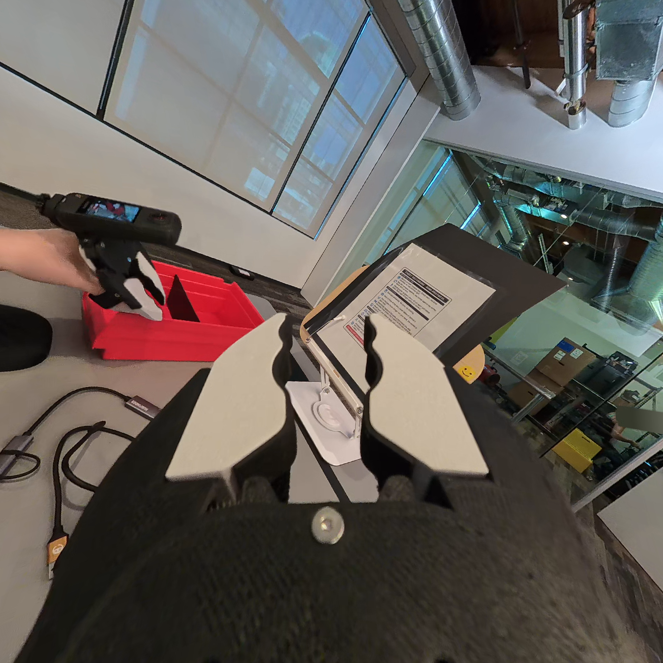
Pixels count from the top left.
Check whether the distance from the camera to the spot at pixel (x=308, y=492) is below 0.6 m.
Yes.
Which one is farther, camera-wise: the white stand at pixel (x=323, y=423) or the red bin at pixel (x=172, y=340)?
The white stand.
What distance is the spot at pixel (x=107, y=51) from the camera at? Answer in m.
1.92 m.
What's the length of the vector from the spot at pixel (x=107, y=51) to the red bin at pixel (x=172, y=340)? Answer in m.
2.74 m.
